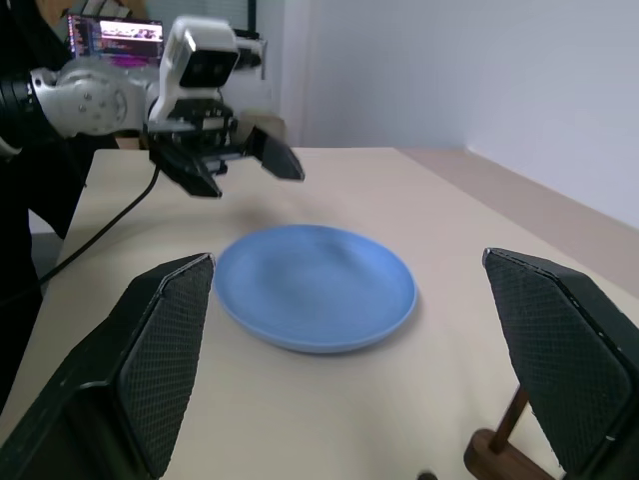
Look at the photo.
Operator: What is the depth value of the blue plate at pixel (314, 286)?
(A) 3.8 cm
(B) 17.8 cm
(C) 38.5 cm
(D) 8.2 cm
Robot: C
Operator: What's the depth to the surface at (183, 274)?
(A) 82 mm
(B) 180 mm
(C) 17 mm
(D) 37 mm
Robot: A
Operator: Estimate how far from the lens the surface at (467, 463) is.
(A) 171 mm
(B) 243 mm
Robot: B
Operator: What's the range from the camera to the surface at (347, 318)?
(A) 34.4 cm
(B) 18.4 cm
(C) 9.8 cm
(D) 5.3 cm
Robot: A
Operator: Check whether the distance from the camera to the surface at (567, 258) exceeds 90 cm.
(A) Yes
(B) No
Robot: B
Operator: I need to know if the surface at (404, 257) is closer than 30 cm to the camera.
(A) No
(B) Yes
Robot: A
